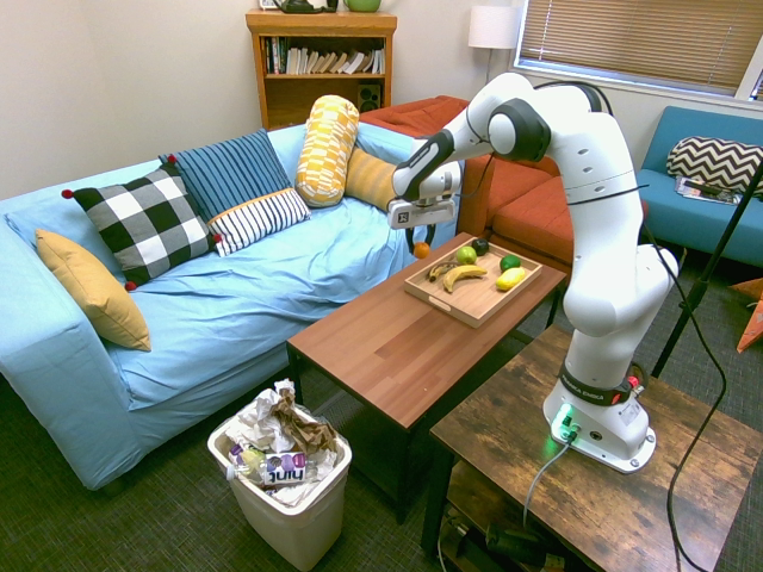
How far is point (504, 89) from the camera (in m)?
0.866
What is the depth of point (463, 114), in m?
0.977
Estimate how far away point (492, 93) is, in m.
0.885
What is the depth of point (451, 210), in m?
1.359
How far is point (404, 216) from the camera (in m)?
1.322
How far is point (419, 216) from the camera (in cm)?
133.6
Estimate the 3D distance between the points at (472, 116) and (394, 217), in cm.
42.3
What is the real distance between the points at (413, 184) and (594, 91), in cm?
42.9
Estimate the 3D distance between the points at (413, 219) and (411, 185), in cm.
22.1
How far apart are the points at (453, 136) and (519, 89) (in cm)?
16.7
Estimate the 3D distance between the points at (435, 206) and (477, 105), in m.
0.432
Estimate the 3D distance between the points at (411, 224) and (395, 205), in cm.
7.8
